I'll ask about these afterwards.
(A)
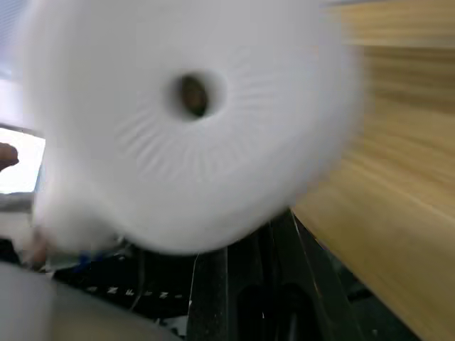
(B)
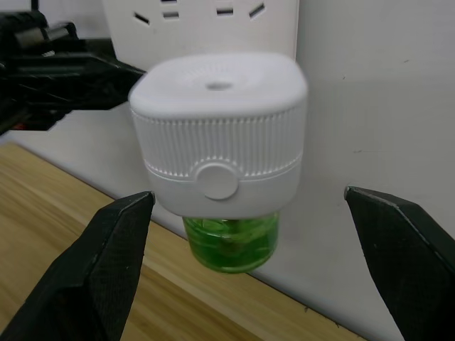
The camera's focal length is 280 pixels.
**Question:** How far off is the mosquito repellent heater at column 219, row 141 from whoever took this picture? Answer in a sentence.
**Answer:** I'd estimate 76 mm.

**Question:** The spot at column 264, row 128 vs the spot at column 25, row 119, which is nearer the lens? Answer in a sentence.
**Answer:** The spot at column 264, row 128 is nearer.

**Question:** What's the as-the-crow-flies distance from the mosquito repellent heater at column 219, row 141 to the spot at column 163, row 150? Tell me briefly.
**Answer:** Close to 18 mm.

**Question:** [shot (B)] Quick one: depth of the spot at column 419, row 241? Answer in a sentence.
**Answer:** That's 65 mm.

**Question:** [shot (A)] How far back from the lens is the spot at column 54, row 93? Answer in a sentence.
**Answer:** It's about 73 mm away.

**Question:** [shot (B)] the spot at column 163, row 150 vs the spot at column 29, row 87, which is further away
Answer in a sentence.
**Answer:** The spot at column 29, row 87 is farther.

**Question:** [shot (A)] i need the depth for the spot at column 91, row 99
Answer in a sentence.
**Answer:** The camera is 70 mm from the spot at column 91, row 99.

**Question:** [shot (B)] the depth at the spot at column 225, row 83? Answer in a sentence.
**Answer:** It's roughly 84 mm from the lens.

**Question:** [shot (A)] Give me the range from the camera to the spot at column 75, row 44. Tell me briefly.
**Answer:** Roughly 68 mm.

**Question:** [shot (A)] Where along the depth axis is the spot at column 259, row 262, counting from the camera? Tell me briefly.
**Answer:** 61 mm, roughly.

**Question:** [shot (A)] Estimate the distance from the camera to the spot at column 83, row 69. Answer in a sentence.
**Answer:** I'd say 69 mm.

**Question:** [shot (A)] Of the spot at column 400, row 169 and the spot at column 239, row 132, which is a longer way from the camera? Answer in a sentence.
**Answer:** I think the spot at column 400, row 169.

